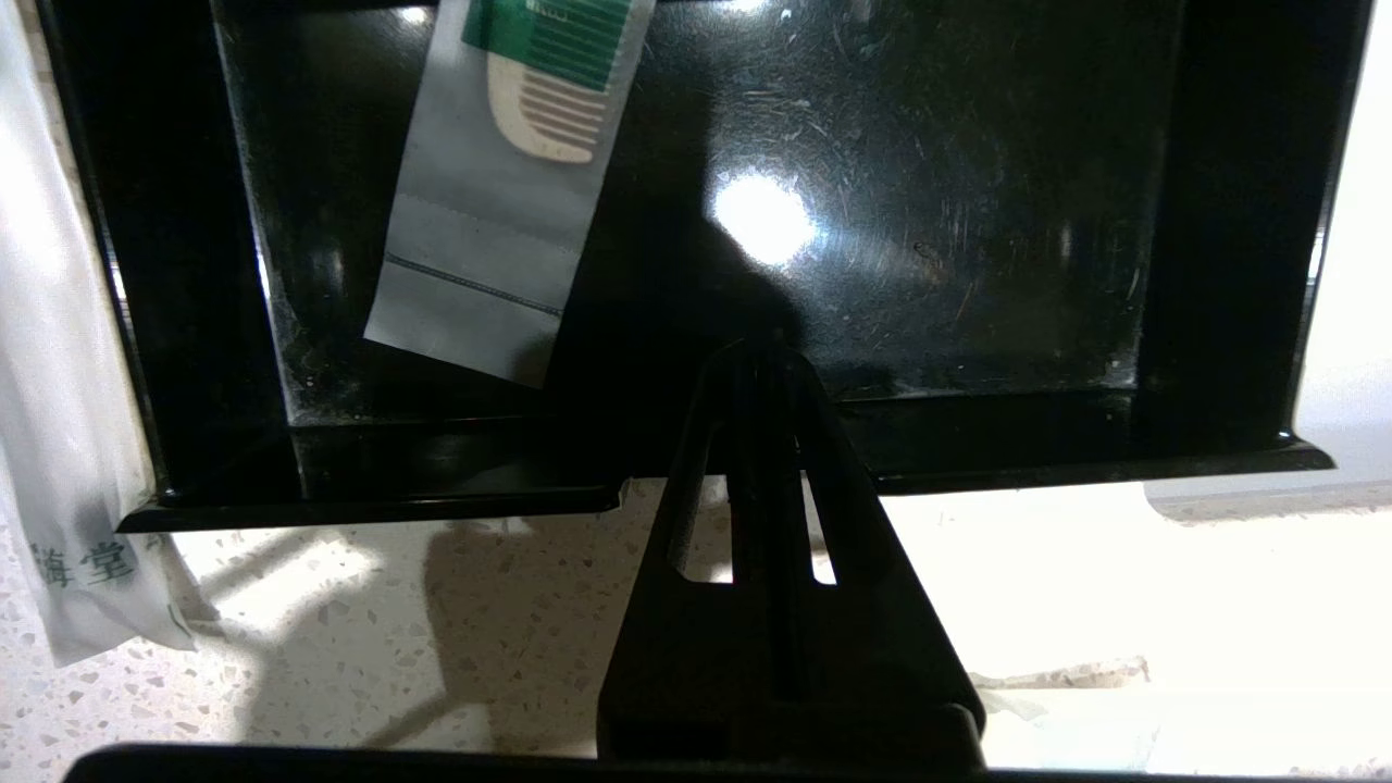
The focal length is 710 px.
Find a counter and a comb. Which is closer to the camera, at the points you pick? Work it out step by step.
Counter: at (327, 631), depth ≈ 18.4 cm
Comb: at (505, 184), depth ≈ 15.6 cm
Comparison: 15.6 < 18.4
Closer: comb
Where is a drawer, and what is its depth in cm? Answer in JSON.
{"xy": [979, 272], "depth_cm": 16.7}
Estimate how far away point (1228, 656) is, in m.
0.203
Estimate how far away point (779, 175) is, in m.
0.159
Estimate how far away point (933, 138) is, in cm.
15.8
